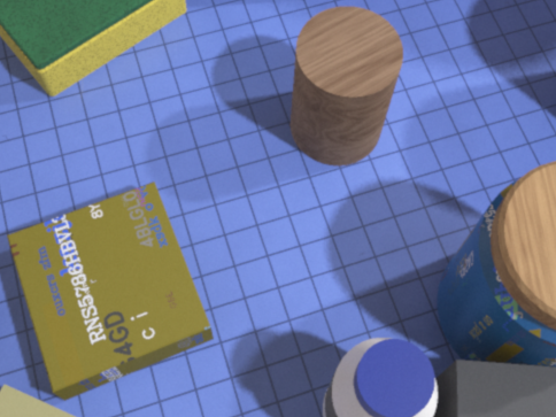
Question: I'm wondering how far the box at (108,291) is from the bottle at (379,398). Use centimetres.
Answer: A string stretched from the bottle at (379,398) to the box at (108,291) would measure 14.6 cm.

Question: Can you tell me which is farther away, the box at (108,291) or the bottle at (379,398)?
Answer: Of the pair the box at (108,291) and the bottle at (379,398), the one farther out is the box.

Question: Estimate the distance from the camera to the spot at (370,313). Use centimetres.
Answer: Relative to the camera, the spot at (370,313) sits at a depth of 40.7 cm.

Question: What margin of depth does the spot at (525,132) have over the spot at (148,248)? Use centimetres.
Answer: From the viewpoint, the spot at (525,132) is farther than the spot at (148,248) by approximately 5.9 cm.

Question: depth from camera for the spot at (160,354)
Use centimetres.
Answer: The distance between the lens and the spot at (160,354) is 38.3 cm.

